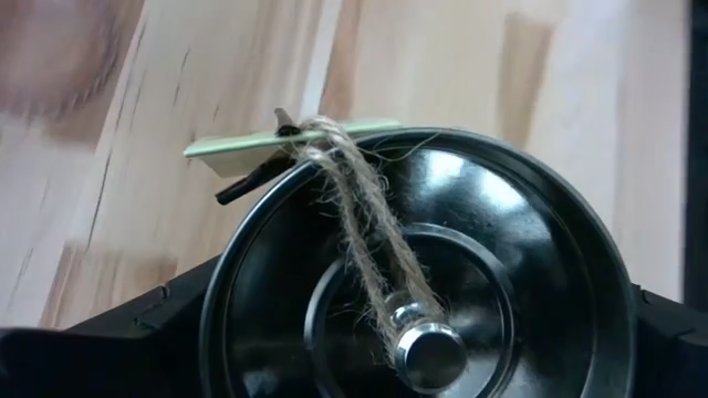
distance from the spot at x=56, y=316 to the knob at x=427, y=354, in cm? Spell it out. Fifteen centimetres.
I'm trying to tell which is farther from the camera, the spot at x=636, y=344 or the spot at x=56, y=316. The spot at x=56, y=316.
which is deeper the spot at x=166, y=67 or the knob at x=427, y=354 The spot at x=166, y=67.
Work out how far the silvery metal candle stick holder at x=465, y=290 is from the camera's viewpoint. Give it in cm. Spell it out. Seven centimetres.
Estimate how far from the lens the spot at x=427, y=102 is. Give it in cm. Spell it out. Nineteen centimetres.
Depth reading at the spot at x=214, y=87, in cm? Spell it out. Sixteen centimetres.
